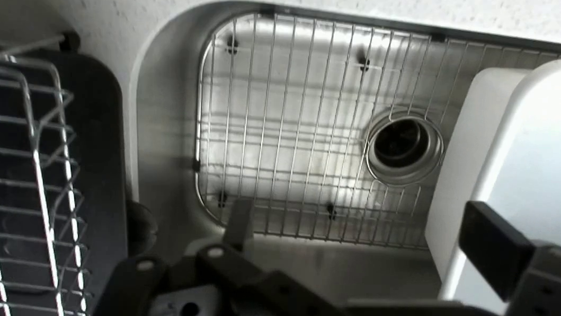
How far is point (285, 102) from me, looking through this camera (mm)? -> 589 millimetres.
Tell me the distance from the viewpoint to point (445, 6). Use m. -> It's about 0.322 metres away.
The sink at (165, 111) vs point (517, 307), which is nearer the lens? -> It looks like point (517, 307) is nearer.
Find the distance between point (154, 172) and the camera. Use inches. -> Roughly 17.8 inches.
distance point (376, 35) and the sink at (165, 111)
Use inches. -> I get 11.9 inches.
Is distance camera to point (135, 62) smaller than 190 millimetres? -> No
